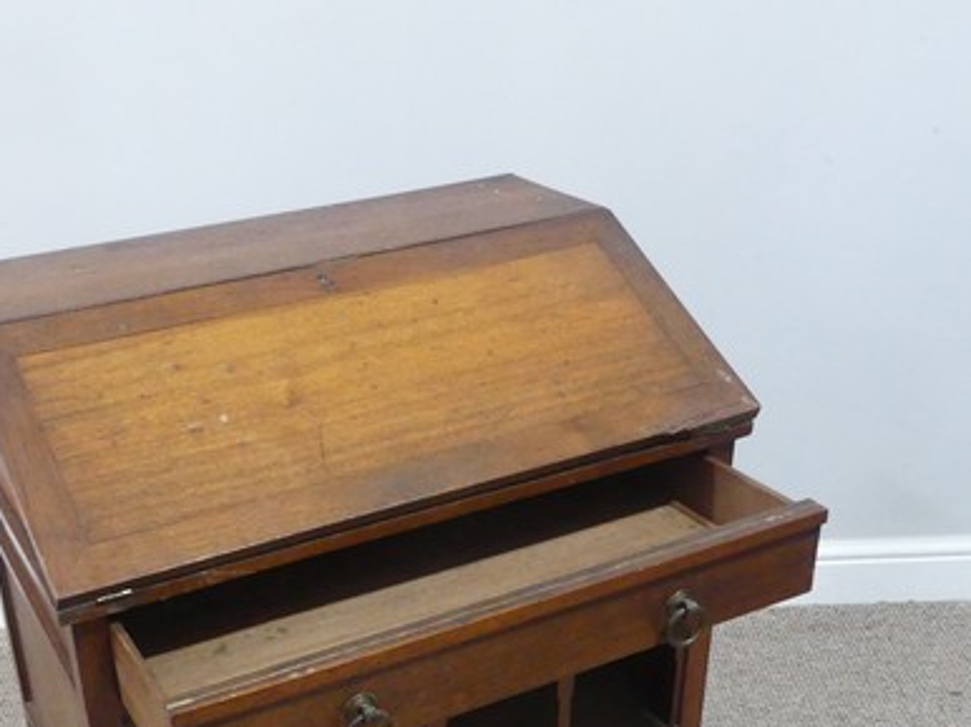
> Depth to the wooden writing desk at (353, 539), please. I need it in m. Digits only.
1.67
> How far apart are the drawer front at (464, 657) and the sloped fall front lid at (308, 373) in real space, point to point? I need it in m. Digits only.
0.30
> what depth is the sloped fall front lid at
I need it in m. Digits only.
1.73
> Are the camera and the drawer front separated by more than 4 metres?
no
> Let me check the distance from the open drawer at (451, 617) to the wooden writing desk at (353, 539). I need it in m. Digits only.
0.13
> Guess how far point (11, 116) is from the lens. I need it in m. Digits only.
2.43
> What is the depth value of the open drawer? I need it in m. Digits only.
1.60
> In this picture, how far from the camera is point (262, 51)? I need it in m. Digits only.
2.39
